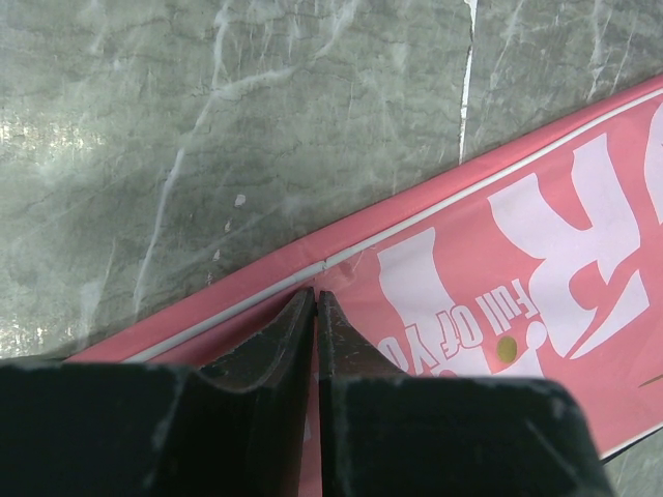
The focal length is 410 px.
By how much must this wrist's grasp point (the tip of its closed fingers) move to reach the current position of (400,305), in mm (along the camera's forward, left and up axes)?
(20, -35, -5)

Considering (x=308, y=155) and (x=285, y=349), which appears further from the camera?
(x=308, y=155)

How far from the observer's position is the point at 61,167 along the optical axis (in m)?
0.116

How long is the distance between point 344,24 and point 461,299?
0.122 metres

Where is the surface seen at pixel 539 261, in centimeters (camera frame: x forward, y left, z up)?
(19.3, -10.0, -0.5)

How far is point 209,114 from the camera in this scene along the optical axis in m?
0.133

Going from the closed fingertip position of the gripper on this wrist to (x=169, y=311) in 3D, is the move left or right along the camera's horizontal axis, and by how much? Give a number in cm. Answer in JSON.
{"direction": "left", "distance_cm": 4.7}

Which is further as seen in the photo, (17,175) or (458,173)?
(458,173)

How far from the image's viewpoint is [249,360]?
0.272ft

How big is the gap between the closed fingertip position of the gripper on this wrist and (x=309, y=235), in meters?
0.024

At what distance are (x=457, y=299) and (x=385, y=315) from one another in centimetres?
3.6

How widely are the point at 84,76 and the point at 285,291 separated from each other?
3.60 inches

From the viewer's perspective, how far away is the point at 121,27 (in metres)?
0.118

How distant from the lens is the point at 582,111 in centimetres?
20.9

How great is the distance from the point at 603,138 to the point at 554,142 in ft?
0.101

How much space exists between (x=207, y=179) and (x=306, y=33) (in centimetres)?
6.3

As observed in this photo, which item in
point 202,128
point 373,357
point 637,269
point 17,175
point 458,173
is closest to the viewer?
point 373,357

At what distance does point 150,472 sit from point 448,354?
0.164m

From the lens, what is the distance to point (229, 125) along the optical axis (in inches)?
5.36

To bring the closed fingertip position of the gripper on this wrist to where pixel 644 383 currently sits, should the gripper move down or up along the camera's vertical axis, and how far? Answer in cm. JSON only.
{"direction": "down", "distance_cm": 5.6}

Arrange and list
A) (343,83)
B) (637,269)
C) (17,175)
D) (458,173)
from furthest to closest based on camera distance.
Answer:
1. (637,269)
2. (458,173)
3. (343,83)
4. (17,175)

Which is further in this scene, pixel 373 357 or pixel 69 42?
pixel 69 42

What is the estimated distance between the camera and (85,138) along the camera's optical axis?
0.118 m

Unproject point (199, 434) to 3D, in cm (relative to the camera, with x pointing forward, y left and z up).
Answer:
(3.5, 1.1, -1.6)

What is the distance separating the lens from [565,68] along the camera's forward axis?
207mm

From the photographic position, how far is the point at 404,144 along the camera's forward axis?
169 millimetres

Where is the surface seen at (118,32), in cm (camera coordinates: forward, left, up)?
(11.8, 6.2, 6.4)
